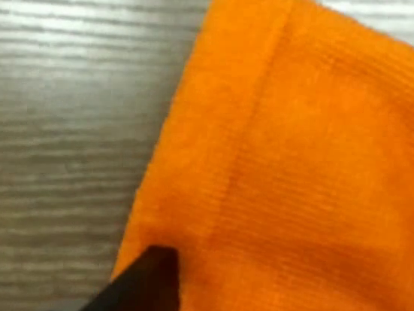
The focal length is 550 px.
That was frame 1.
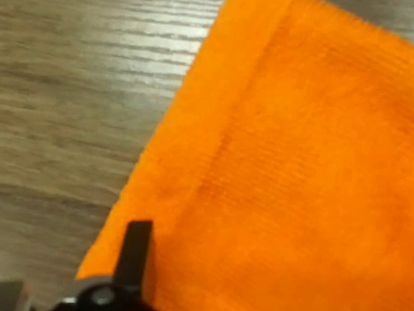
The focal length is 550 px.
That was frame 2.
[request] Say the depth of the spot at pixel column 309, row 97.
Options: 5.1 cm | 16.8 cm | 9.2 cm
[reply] 16.8 cm
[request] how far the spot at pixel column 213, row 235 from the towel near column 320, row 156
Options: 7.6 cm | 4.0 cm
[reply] 4.0 cm
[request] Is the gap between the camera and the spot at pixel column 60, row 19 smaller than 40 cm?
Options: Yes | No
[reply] Yes
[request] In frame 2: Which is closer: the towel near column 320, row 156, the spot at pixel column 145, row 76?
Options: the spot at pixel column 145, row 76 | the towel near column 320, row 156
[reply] the towel near column 320, row 156
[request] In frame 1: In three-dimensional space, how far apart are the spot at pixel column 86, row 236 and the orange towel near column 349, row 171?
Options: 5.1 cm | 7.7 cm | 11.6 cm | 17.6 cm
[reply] 7.7 cm
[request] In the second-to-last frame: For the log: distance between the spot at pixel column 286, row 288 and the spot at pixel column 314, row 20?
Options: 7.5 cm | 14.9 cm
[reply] 7.5 cm
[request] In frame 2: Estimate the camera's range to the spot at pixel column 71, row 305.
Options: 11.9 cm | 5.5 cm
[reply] 11.9 cm
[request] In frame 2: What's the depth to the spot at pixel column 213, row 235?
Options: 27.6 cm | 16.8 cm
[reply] 16.8 cm
